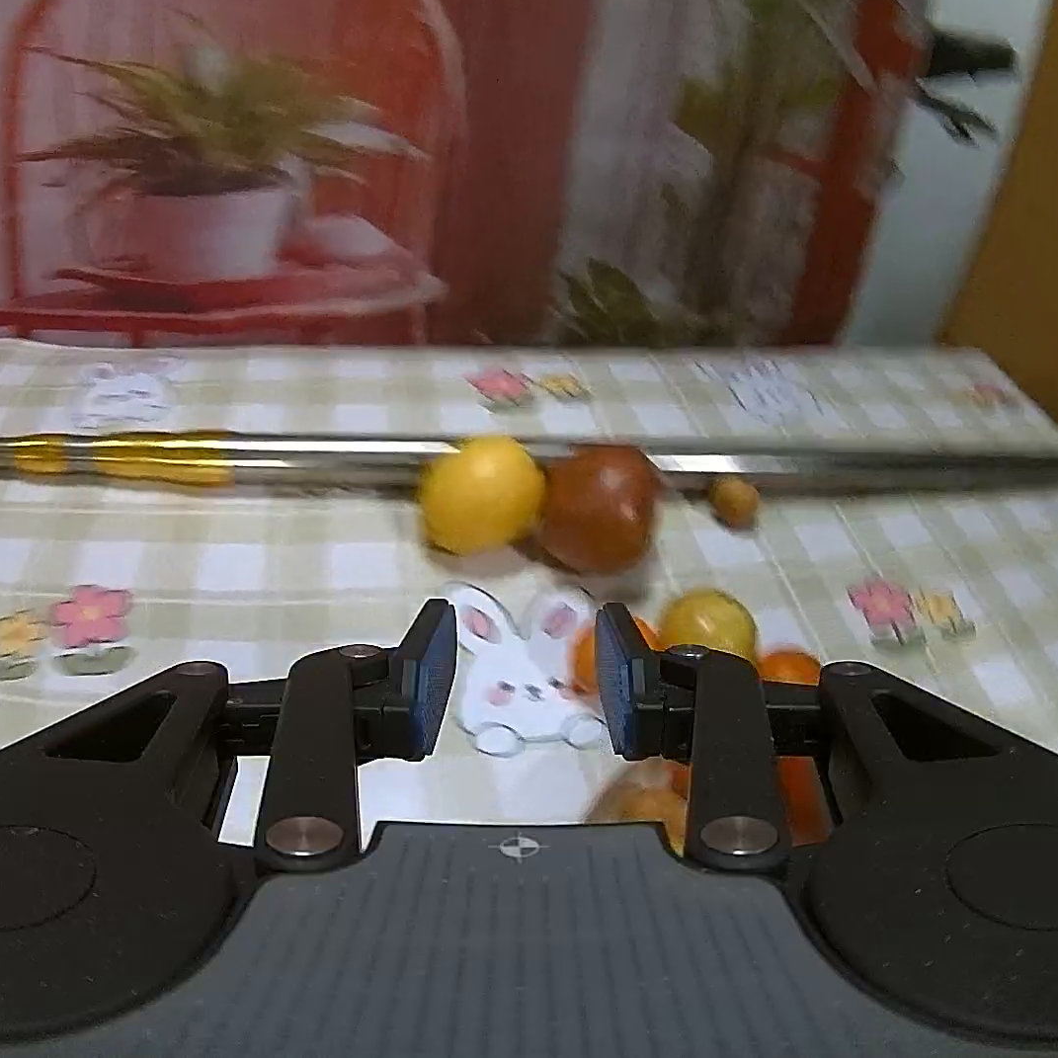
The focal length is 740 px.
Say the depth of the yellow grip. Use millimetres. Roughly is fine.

364 mm

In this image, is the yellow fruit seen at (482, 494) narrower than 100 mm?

yes

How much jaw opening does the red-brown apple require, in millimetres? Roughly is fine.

54 mm

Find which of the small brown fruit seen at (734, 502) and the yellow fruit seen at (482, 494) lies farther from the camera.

the small brown fruit

